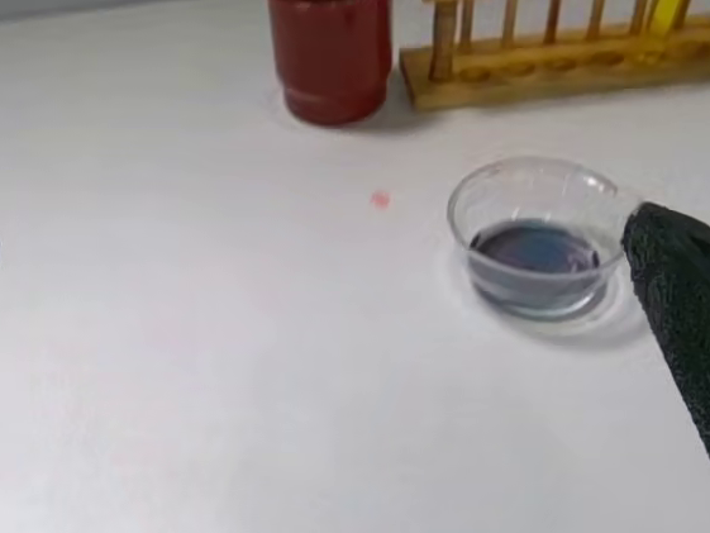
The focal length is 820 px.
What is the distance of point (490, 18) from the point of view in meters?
0.62

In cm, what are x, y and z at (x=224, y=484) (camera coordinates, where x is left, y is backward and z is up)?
(5.7, -34.9, -9.4)

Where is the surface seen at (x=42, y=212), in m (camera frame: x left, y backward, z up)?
(0.193, -0.483, 0.033)

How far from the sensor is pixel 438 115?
1.768 ft

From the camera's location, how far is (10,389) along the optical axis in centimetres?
38.8

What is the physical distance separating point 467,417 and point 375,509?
6.2 cm

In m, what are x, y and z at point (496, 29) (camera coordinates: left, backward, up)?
(-0.101, -0.608, 0.172)

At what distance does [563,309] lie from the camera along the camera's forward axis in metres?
0.41

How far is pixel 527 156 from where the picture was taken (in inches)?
20.18

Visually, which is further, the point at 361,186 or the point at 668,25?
the point at 668,25

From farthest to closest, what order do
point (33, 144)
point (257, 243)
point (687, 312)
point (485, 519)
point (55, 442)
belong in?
point (33, 144) → point (257, 243) → point (55, 442) → point (485, 519) → point (687, 312)

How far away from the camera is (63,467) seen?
0.35 m

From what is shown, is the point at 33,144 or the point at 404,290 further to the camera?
the point at 33,144

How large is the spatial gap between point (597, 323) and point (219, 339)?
18.4cm

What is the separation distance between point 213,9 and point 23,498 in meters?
0.45

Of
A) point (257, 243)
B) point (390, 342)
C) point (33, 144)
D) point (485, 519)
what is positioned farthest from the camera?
point (33, 144)

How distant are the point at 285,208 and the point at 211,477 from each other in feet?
0.59

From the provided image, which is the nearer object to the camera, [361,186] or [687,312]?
[687,312]

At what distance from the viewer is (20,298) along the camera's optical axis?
0.43 m

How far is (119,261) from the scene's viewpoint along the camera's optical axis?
45.0 cm

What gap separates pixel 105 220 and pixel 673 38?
384 millimetres

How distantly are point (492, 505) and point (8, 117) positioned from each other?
42.6 centimetres

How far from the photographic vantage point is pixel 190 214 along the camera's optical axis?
476mm
